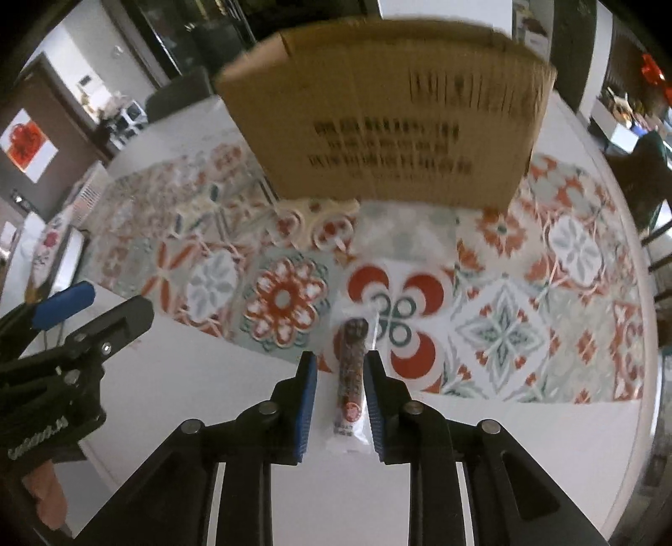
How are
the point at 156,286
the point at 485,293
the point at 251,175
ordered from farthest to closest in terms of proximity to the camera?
the point at 251,175
the point at 156,286
the point at 485,293

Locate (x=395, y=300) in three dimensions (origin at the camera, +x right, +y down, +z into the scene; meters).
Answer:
(0.043, 0.008, 0.197)

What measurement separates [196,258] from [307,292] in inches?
5.90

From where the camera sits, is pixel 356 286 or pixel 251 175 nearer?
pixel 356 286

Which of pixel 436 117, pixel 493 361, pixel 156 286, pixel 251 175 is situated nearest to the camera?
pixel 436 117

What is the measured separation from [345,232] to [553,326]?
0.20 meters

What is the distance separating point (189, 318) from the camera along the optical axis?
234mm

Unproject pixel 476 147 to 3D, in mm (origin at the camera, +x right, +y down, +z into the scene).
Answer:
(99, -103, 148)

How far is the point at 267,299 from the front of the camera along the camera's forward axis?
0.22 metres

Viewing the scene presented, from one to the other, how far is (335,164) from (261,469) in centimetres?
21.0

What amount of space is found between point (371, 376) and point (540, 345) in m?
0.16

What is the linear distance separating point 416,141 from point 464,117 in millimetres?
41

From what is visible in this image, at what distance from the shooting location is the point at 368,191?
224mm

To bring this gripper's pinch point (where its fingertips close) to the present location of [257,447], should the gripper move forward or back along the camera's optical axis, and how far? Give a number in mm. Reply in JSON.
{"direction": "back", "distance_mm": 71}

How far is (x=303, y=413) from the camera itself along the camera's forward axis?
79 mm

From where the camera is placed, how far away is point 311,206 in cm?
25.1

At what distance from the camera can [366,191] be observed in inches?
8.85

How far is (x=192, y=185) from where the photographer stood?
1.082ft

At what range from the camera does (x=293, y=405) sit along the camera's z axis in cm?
8.0

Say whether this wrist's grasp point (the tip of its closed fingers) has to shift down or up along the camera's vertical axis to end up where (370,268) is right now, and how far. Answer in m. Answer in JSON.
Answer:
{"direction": "up", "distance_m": 0.054}

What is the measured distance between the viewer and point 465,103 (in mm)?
117

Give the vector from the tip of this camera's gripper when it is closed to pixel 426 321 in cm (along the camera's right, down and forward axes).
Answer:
(6.4, -1.3, 5.6)

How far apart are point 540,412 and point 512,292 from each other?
0.10 metres

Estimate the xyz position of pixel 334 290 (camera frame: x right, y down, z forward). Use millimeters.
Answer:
(-4, 1, 211)

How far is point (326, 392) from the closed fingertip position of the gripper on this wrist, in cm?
6.6

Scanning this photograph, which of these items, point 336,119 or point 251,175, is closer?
point 336,119

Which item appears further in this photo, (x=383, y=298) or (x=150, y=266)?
(x=150, y=266)
